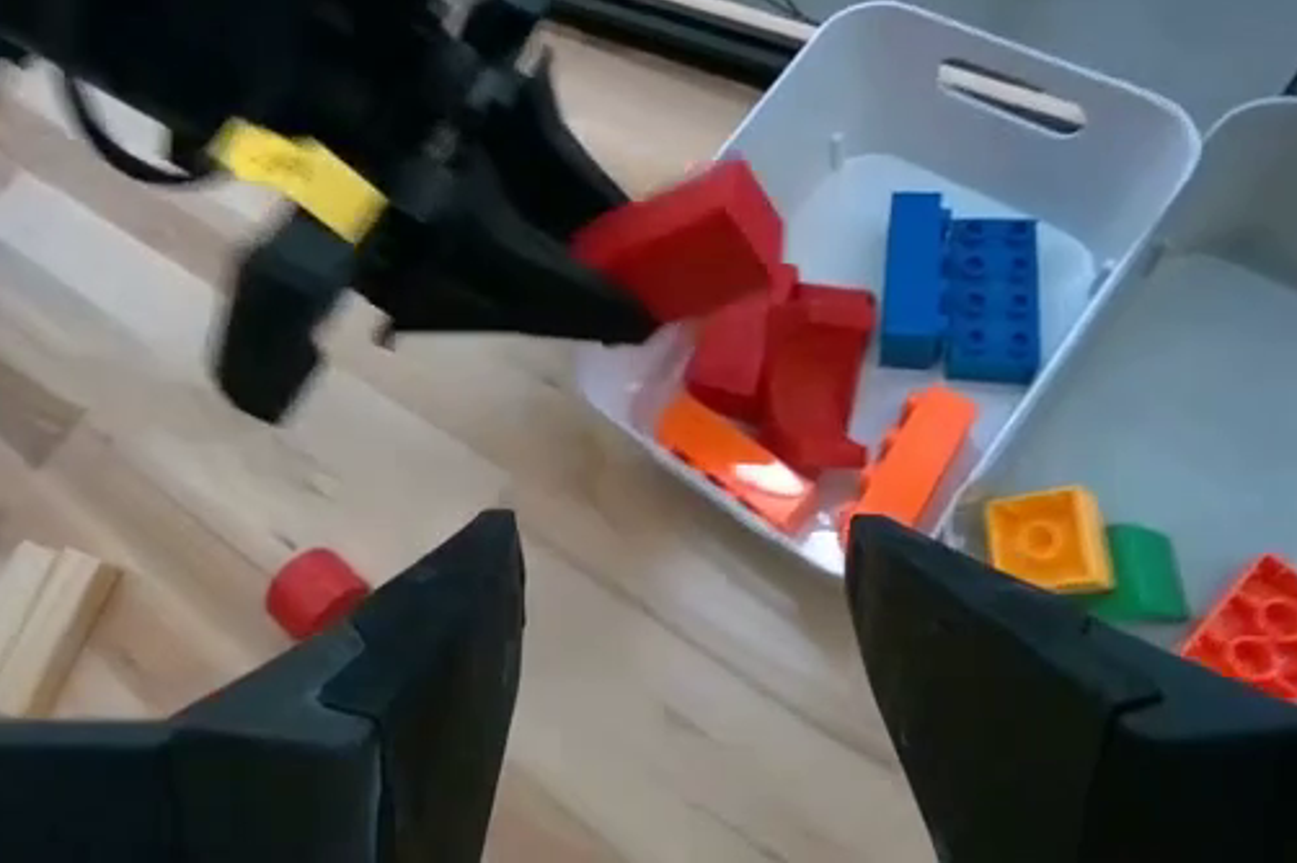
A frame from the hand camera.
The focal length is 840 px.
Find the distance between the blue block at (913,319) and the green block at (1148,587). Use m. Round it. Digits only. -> 0.12
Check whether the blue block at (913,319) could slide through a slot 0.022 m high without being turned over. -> No.
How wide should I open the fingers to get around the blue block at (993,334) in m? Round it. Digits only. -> 0.03
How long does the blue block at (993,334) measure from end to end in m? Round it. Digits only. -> 0.06
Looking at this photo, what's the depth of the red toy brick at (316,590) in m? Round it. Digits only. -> 0.35
